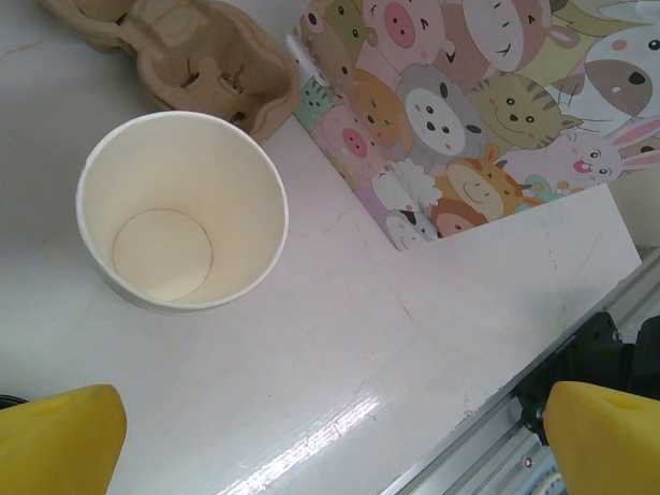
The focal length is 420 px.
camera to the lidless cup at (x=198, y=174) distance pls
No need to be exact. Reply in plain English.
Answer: The lidless cup at (x=198, y=174) has a depth from the camera of 9 inches.
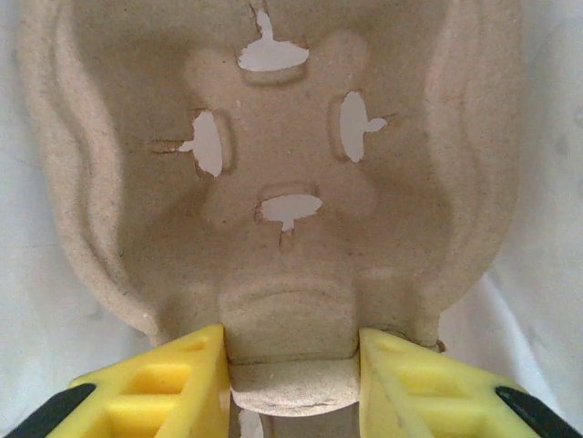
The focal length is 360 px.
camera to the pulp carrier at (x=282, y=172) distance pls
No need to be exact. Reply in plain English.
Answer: The pulp carrier at (x=282, y=172) has a depth from the camera of 5 inches.
